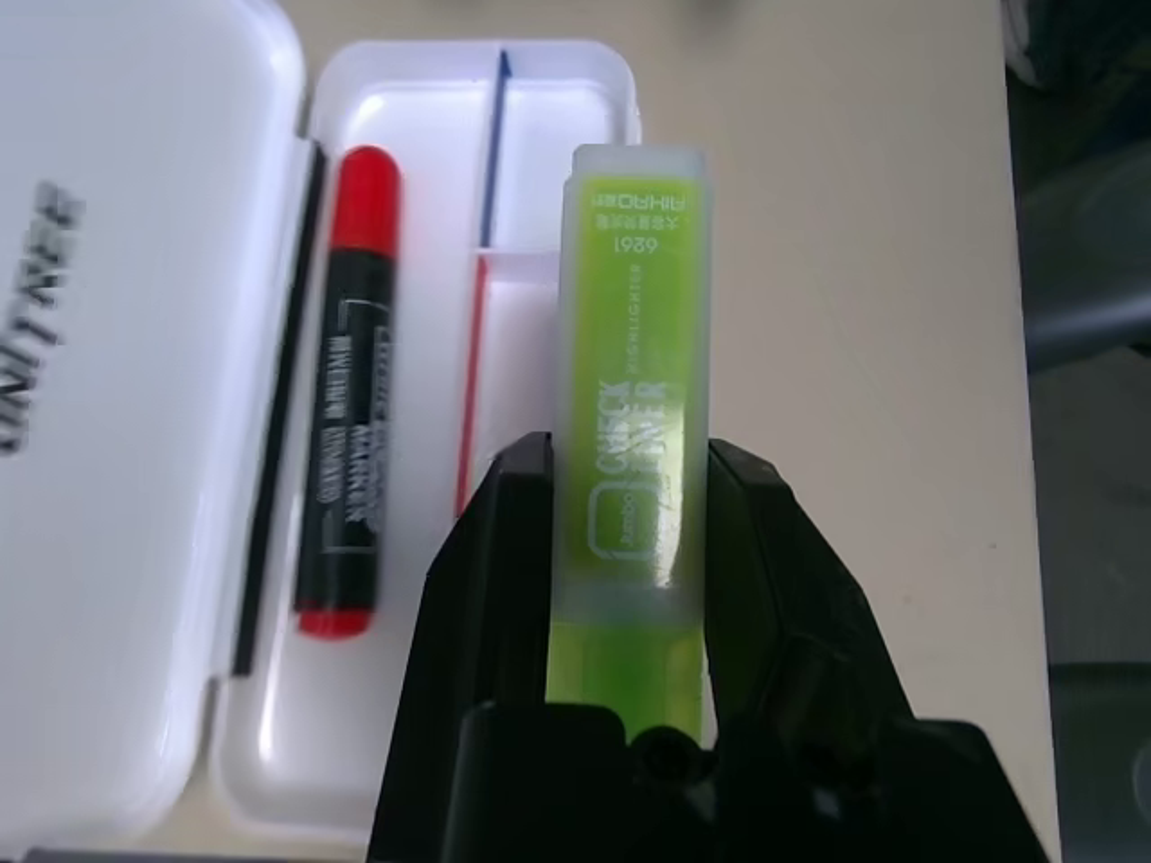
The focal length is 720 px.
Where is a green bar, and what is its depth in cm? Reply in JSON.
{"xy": [633, 385], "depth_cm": 10.7}
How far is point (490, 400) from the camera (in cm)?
17.8
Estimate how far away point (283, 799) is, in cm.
15.8
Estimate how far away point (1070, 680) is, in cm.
31.1
